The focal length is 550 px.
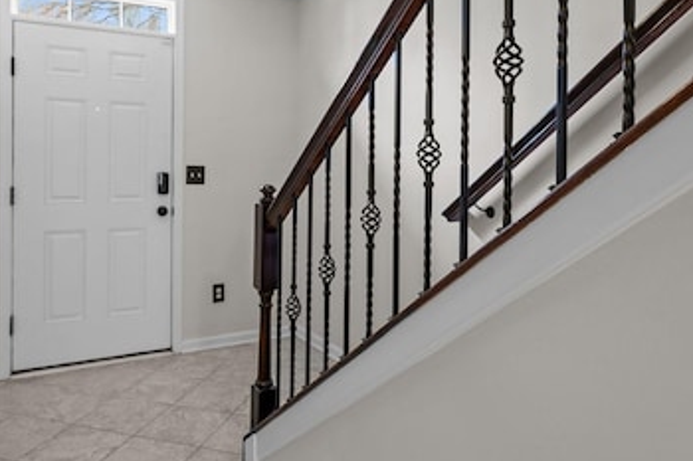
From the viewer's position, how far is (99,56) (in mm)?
3229

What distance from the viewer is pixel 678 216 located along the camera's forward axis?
734 mm

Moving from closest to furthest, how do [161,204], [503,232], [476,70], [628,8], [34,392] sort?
1. [628,8]
2. [503,232]
3. [476,70]
4. [34,392]
5. [161,204]

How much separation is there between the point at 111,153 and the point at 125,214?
40cm

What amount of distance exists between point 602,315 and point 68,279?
127 inches

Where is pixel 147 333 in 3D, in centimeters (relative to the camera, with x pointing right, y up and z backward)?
(-130, -65, -358)

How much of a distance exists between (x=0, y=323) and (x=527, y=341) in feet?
10.4

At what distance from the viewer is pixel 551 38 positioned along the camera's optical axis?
2.10 m

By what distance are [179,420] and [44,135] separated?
71.8 inches

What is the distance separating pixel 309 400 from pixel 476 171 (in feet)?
4.54

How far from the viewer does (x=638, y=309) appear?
0.79 m

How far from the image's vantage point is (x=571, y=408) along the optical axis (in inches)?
35.5

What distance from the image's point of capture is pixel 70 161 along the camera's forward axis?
3.22 meters

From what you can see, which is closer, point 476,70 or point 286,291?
point 476,70

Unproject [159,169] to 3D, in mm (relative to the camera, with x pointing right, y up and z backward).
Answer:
(-1232, 409, -3502)

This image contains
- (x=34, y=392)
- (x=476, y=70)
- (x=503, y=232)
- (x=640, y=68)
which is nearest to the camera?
(x=503, y=232)

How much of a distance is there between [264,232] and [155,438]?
1.21 meters

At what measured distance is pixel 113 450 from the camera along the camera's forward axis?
243 centimetres

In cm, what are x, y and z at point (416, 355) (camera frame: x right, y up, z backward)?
(14, -26, -122)

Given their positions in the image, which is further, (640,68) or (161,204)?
(161,204)

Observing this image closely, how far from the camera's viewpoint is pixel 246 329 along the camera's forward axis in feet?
12.9

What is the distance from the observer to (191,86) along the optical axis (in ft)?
11.6

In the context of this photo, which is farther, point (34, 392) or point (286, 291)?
point (286, 291)
